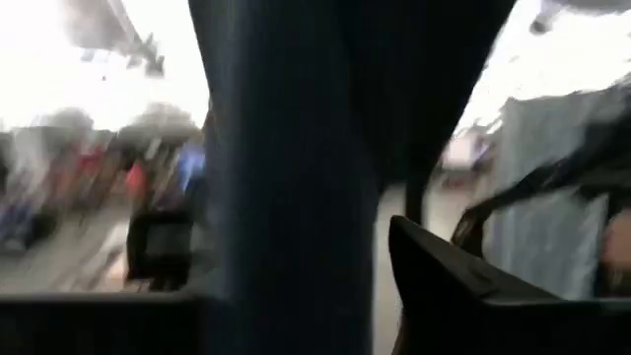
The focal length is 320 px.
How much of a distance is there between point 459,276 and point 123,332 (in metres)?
0.059

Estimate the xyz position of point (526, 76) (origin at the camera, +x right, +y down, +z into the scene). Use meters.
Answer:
(2.026, -1.005, 3.060)

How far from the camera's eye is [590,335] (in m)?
0.037

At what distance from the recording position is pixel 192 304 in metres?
0.036

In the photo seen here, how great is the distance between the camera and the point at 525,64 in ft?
10.083

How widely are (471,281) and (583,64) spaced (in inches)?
152.77

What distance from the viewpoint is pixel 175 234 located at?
23.1cm

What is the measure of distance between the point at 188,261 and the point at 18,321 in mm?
210

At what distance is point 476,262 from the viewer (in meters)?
0.072

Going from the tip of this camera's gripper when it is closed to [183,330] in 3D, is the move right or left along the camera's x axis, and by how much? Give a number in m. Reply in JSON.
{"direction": "left", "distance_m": 0.025}

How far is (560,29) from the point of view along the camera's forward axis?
2.971 m

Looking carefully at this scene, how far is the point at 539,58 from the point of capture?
119.34 inches

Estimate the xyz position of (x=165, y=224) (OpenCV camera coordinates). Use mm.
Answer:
(-111, 32, 231)

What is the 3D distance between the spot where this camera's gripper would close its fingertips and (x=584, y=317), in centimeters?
7.5

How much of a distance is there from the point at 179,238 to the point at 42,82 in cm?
372.1

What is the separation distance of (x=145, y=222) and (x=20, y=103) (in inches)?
145.46

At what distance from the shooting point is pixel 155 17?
3.150m

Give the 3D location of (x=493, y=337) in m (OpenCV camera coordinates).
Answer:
(0.030, 0.027, 0.054)

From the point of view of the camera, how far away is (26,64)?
2.843 metres

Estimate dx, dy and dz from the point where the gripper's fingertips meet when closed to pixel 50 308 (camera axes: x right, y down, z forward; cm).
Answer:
(-3.9, -0.5, -7.5)

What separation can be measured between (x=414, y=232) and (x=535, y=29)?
12.754 feet
